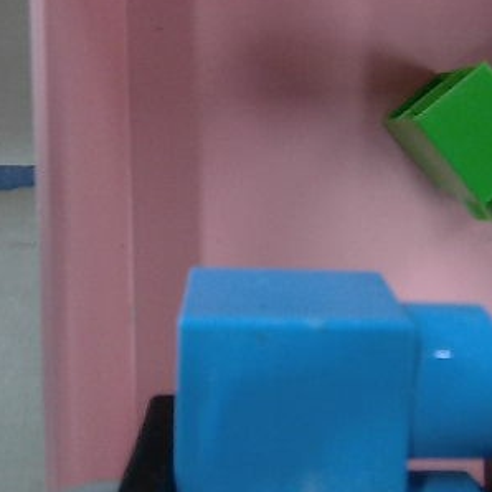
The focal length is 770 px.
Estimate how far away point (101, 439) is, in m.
0.269
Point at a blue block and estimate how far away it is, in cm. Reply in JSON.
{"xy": [299, 362], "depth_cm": 11.8}
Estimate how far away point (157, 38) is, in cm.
31.5
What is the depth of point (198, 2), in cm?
31.5
